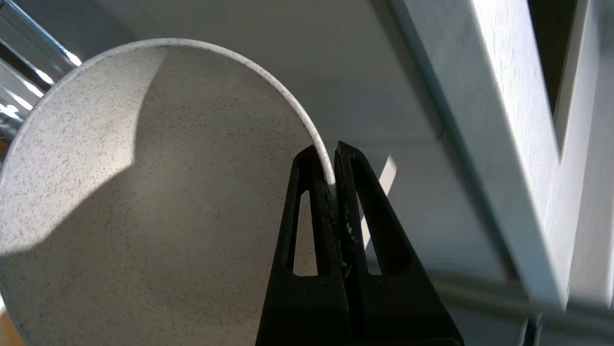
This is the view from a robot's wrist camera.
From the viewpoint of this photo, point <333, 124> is 38.0 cm away.
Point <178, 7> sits 33.8 cm from the camera.
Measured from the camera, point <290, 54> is 32.3 cm away.
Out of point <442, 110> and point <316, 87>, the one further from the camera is point <316, 87>.
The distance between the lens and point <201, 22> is 34.0 cm.
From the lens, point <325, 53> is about 30.4 cm away.
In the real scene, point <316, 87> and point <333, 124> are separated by 4.9 cm, point to point.
